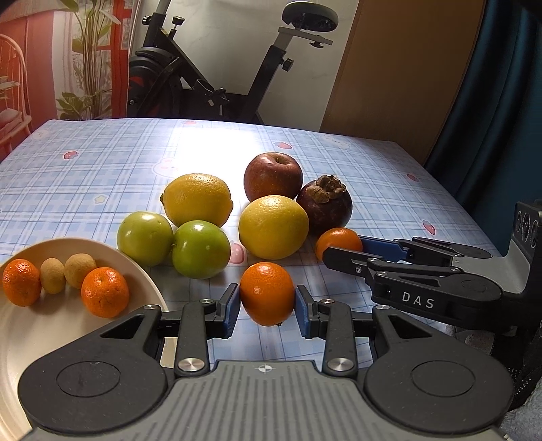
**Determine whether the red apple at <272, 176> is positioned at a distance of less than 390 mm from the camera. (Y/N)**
Y.

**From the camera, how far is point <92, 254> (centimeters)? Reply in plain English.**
Point <92, 254> is at a depth of 16.7 cm.

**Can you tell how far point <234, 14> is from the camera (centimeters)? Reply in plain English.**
The distance from the camera to point <234, 14> is 89.1 cm.

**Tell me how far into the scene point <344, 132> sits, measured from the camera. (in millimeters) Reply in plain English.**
Measured from the camera, point <344, 132> is 619 mm away.

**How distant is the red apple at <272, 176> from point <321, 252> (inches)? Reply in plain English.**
Measured in 3D, the distance from point <321, 252> to the red apple at <272, 176> is 3.4 in.

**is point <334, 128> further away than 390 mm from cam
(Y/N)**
Y.

